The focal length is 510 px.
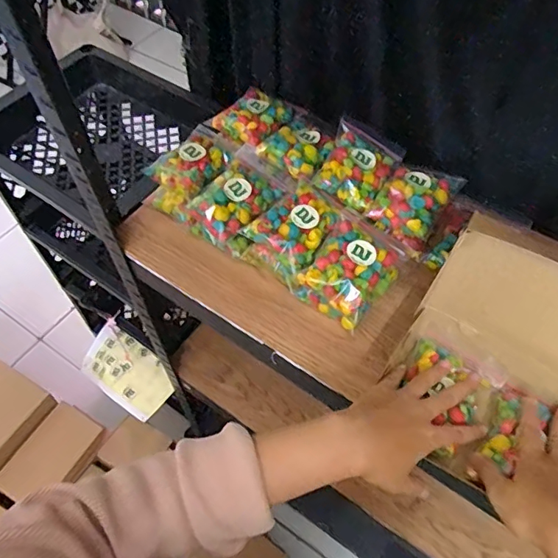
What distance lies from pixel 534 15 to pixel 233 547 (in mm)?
622

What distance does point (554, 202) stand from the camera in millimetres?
627

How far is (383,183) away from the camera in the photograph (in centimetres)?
58.6

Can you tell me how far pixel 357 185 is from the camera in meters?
0.571

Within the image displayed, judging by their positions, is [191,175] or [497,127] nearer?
[191,175]

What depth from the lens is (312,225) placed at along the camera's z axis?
53.7 cm

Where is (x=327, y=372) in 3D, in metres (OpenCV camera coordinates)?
(0.048, 0.091, 0.498)

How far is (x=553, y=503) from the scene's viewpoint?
0.335 m

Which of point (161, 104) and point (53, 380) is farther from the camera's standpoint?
point (53, 380)

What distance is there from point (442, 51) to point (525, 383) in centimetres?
42.3

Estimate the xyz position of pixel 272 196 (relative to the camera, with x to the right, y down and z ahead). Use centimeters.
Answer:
(-0.8, -9.2, 56.5)

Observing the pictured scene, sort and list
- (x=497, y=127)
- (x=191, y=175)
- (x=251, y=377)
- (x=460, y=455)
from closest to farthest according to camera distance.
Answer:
(x=460, y=455) → (x=191, y=175) → (x=497, y=127) → (x=251, y=377)

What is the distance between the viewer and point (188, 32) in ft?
2.309

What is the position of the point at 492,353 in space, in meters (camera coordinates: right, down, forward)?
(0.200, 0.070, 0.477)

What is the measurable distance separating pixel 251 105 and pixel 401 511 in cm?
62.2

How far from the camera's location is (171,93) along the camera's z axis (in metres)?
0.817

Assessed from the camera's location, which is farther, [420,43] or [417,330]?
[420,43]

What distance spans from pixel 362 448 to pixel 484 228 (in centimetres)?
20.0

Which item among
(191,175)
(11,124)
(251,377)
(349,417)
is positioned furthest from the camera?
(251,377)

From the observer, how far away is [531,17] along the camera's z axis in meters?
0.578

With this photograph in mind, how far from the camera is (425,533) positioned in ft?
2.491

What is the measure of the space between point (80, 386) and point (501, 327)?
1.311m

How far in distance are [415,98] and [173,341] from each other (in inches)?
22.88
